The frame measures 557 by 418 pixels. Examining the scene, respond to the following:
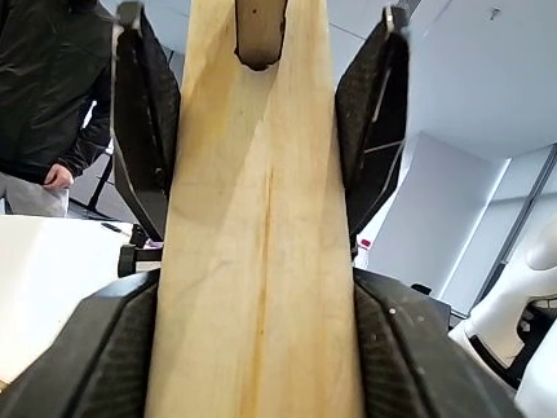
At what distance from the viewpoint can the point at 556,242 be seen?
264mm

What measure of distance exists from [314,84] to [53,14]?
1511 millimetres

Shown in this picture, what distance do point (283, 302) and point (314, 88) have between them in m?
0.055

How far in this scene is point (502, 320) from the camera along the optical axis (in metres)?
0.282

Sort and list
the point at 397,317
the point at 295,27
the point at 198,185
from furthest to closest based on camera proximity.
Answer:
the point at 295,27, the point at 198,185, the point at 397,317

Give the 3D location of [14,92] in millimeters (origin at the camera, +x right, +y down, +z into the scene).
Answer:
(-823, -359, 1253)

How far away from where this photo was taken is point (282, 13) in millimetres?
96

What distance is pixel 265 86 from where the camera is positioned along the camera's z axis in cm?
10.2

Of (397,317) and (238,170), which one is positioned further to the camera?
(238,170)

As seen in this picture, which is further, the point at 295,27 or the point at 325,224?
the point at 295,27

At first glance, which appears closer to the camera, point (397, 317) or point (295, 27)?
point (397, 317)

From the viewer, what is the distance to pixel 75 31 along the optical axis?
4.344 feet

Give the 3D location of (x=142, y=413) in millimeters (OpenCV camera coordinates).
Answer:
(-24, 36, 65)

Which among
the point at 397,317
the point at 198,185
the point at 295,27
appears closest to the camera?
the point at 397,317

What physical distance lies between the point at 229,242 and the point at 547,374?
0.462 feet

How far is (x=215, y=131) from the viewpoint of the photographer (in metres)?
0.096

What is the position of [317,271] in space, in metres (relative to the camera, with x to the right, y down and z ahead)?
(0.008, 0.013, 0.079)

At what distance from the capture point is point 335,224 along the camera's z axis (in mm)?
85

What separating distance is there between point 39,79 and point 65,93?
7.9cm

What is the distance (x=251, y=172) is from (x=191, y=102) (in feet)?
0.083

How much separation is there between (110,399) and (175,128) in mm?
64

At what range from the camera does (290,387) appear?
0.067m

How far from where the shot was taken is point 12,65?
49.45 inches
